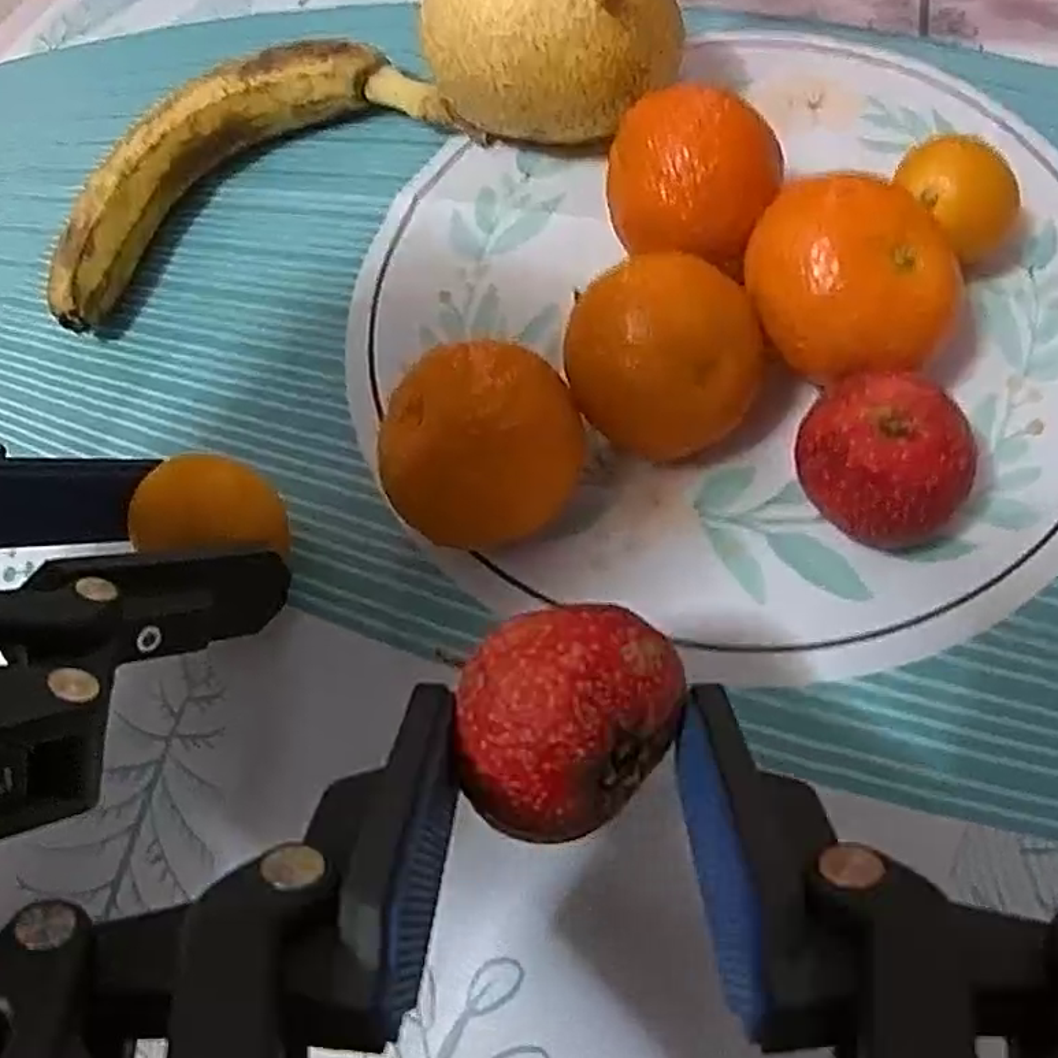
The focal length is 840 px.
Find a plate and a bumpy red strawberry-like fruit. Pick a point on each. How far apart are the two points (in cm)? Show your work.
Plate: pixel (719, 550), depth ≈ 16.4 cm
Bumpy red strawberry-like fruit: pixel (567, 698), depth ≈ 10.2 cm
Gap across the image ≈ 3.3 cm
Depth gap = 16.4 - 10.2 = 6.2 cm
Straight-line distance = √(gap across the image² + depth gap²) = √(3.3² + 6.2²) = 7.0 cm
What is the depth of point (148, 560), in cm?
12.9
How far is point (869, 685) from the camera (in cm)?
14.7
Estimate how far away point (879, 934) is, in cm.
6.7
